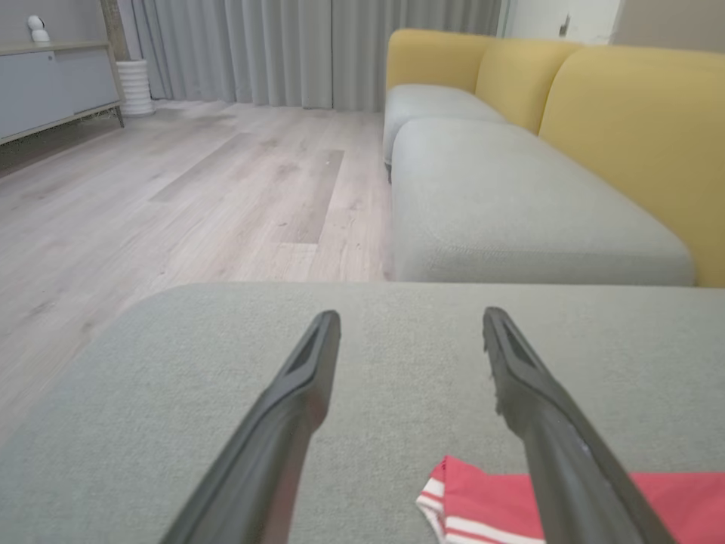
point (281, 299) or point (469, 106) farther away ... point (469, 106)
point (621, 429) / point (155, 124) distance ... 324 centimeters
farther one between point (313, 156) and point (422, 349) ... point (313, 156)
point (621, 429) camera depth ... 27 centimeters
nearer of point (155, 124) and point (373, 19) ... point (155, 124)
